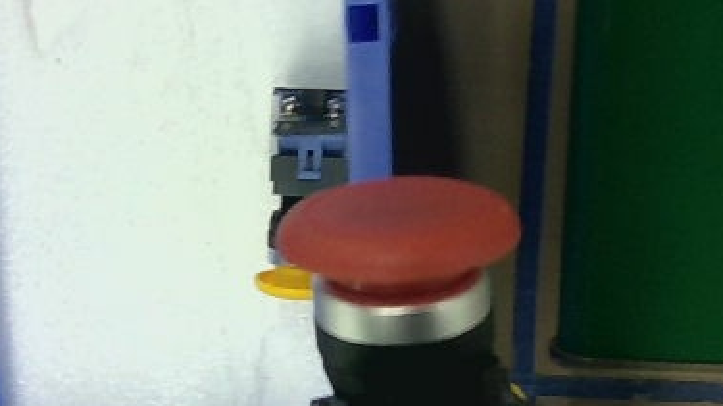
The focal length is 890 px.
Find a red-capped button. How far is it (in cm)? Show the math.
Pixel: (400, 235)
Edge pixels: (277, 236), (518, 236)
Size in pixels = 518 - 277 = 241 px
Physical size ~ 4.1 cm
Depth = focal length * physical size / size in pixels = 890 * 4.1 / 241 = 15.1 cm
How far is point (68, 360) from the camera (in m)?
0.372
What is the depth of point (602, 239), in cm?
31.4
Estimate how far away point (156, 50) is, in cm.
34.8
